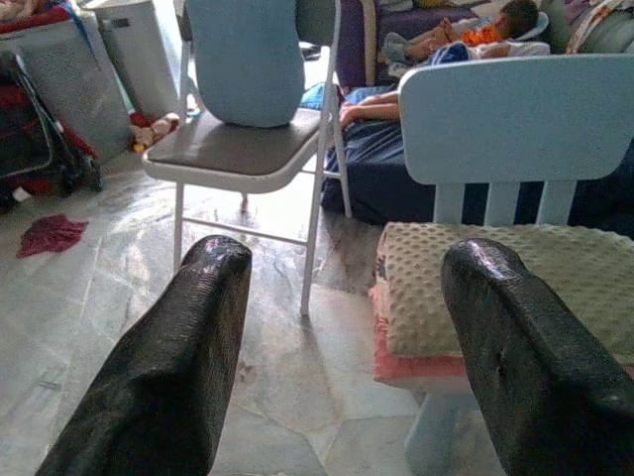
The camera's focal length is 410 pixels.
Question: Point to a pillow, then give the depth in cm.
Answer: [248, 64], 90.5 centimetres

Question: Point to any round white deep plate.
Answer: I can't spot any round white deep plate.

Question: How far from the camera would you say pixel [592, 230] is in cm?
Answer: ~65.9 centimetres

